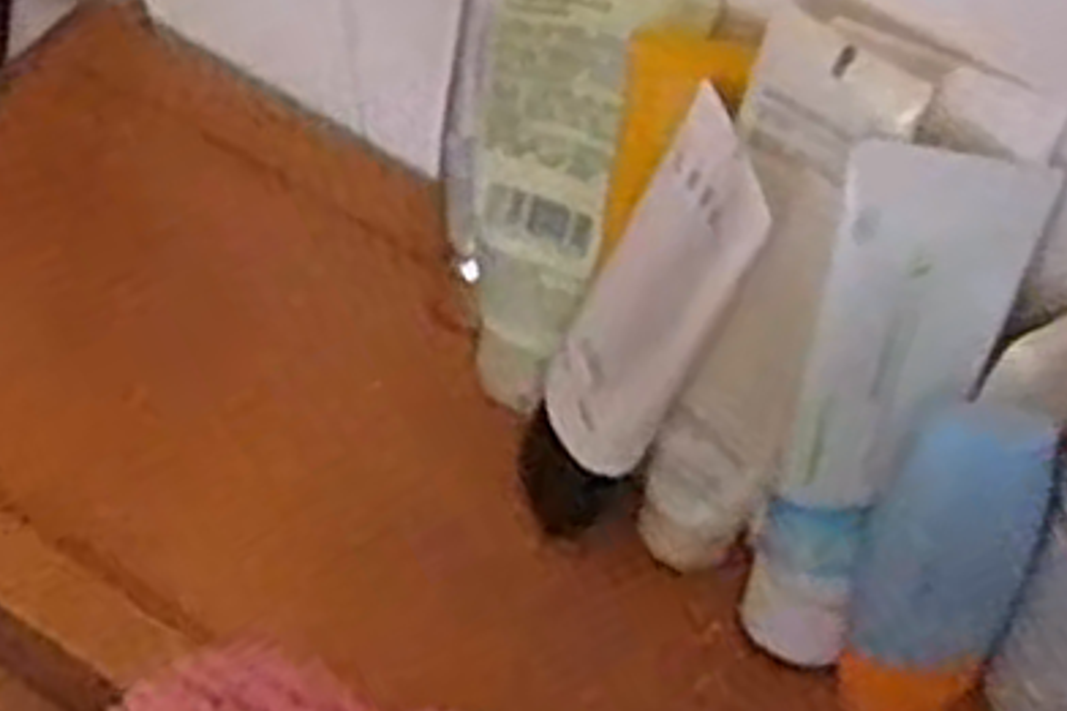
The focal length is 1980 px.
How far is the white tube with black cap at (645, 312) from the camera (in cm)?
53.2
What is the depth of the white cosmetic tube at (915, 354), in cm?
51.4
